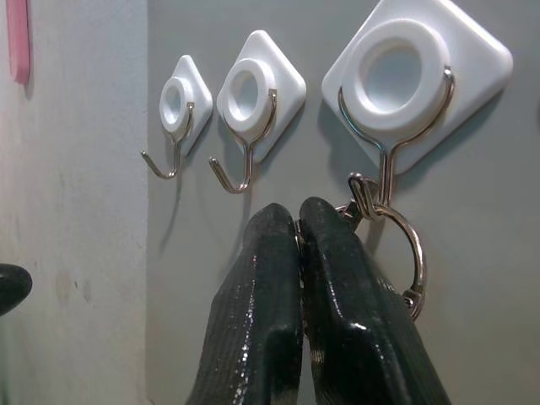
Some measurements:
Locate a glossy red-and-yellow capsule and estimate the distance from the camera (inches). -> Not found
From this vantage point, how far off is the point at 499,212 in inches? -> 3.2 inches
